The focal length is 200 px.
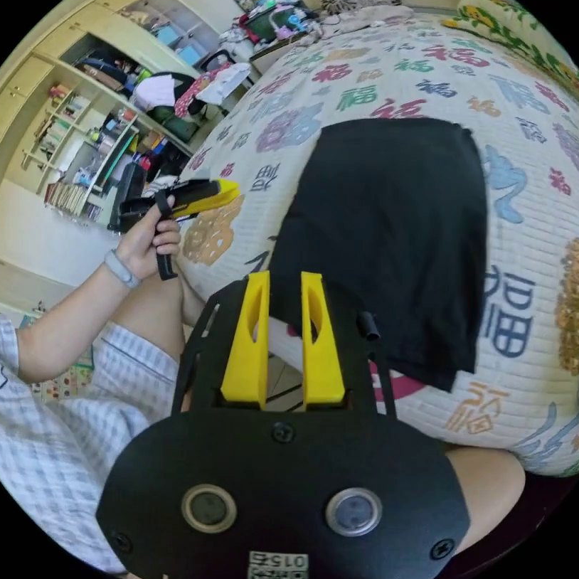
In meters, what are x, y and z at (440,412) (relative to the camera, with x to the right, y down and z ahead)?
(0.156, 0.129, 0.149)

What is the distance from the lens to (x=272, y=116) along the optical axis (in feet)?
1.388

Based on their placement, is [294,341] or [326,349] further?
[294,341]

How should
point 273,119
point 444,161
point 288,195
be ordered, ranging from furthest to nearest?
1. point 273,119
2. point 288,195
3. point 444,161

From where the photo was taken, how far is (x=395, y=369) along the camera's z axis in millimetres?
180

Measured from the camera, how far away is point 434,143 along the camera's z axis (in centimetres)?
16.3

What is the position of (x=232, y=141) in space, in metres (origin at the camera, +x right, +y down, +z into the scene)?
(-0.175, -0.448, 0.493)

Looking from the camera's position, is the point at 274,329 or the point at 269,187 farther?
the point at 269,187

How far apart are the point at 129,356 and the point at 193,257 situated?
0.248m

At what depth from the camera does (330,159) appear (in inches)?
9.39

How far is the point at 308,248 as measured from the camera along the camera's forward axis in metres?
0.239

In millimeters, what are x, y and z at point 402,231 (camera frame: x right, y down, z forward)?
(120, -60, 185)

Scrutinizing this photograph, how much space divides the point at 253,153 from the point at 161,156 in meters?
1.943

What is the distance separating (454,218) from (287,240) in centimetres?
19.7

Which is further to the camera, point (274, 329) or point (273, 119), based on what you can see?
point (273, 119)

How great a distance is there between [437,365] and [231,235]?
372 millimetres

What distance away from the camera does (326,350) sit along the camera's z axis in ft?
0.245

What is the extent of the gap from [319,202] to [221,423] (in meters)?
0.248

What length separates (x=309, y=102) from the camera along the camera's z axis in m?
0.362

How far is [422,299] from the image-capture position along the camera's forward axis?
170mm

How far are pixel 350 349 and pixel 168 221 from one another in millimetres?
292

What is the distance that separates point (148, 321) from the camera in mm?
315

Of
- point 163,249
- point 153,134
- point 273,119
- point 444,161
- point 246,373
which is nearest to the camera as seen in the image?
point 246,373
